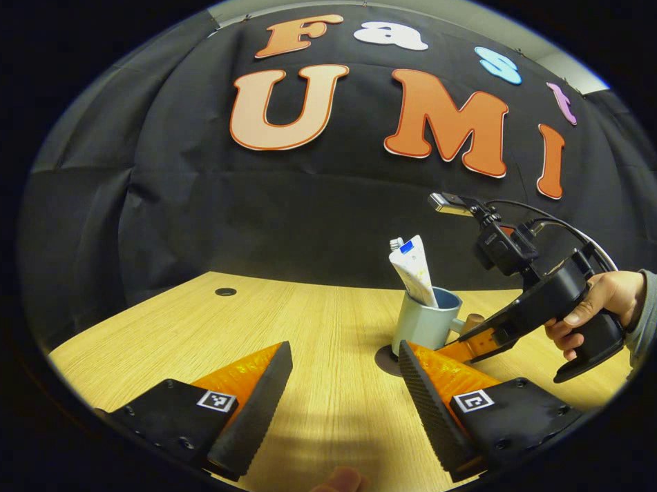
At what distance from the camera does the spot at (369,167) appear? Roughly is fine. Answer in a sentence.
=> The distance from the camera to the spot at (369,167) is 506 mm.
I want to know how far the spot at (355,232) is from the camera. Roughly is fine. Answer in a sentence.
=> Measured from the camera, the spot at (355,232) is 560 mm away.
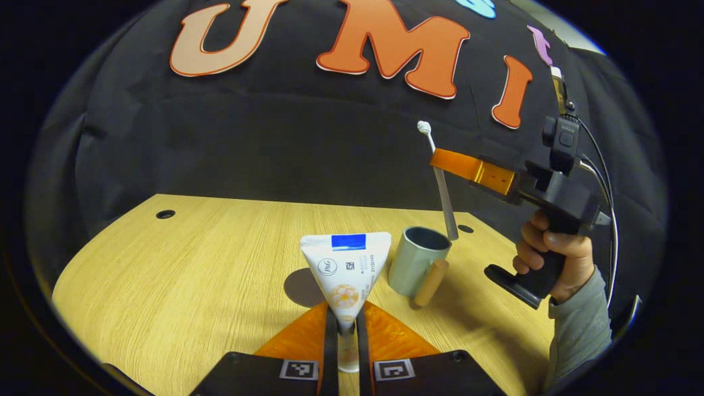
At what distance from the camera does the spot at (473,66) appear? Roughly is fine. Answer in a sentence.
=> The distance from the camera to the spot at (473,66) is 450 mm.
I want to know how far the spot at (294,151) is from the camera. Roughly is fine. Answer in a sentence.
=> Measured from the camera, the spot at (294,151) is 516 mm away.
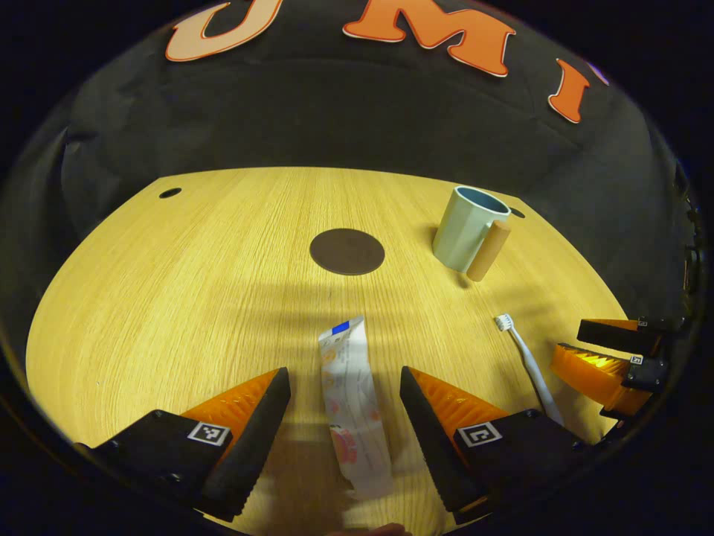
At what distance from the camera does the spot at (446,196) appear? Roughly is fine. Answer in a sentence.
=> The distance from the camera to the spot at (446,196) is 476 mm.
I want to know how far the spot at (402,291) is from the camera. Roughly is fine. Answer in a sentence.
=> Measured from the camera, the spot at (402,291) is 242 mm away.
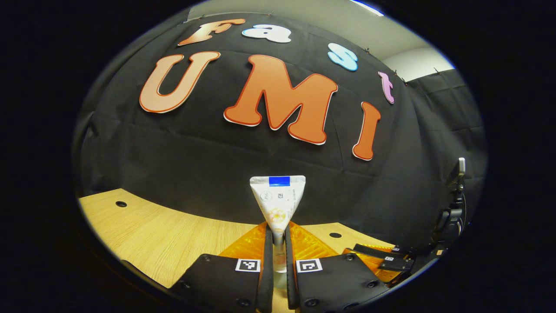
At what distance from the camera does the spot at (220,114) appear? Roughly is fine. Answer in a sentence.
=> The distance from the camera to the spot at (220,114) is 401 mm.
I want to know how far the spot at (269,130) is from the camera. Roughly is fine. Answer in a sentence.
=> Measured from the camera, the spot at (269,130) is 454 mm away.
